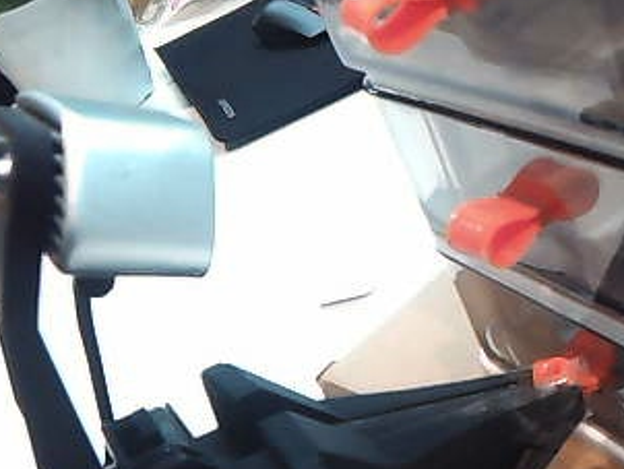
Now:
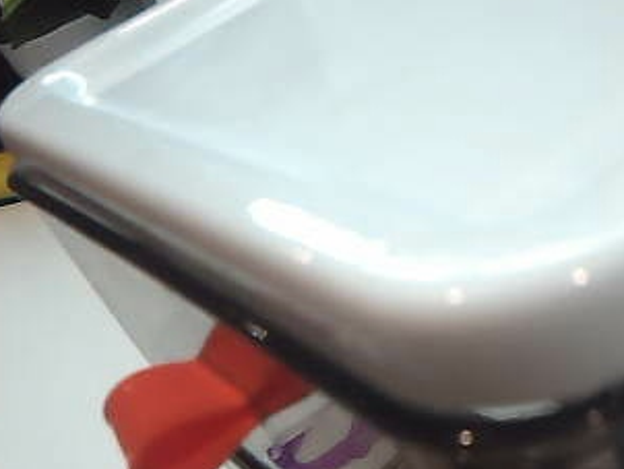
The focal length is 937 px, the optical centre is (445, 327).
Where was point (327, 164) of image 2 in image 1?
out of view
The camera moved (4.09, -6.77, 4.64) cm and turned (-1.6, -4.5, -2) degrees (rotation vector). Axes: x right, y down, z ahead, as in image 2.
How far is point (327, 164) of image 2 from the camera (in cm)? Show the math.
Same point in image 1: out of view, so can't triangulate
Depth ~ 8.3 cm
